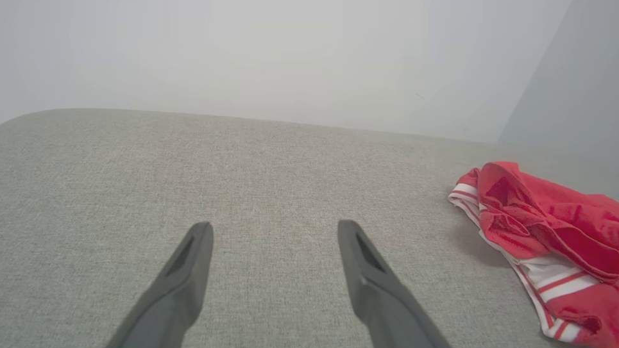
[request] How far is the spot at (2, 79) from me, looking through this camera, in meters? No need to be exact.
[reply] 0.55 m.
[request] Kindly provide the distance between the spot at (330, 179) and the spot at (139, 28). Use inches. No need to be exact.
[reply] 19 in.
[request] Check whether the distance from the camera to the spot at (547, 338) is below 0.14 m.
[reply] No.
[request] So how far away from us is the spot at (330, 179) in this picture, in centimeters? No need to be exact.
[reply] 34 cm.
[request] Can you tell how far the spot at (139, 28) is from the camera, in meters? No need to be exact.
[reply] 0.55 m.
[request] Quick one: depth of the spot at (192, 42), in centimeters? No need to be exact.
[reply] 58 cm.
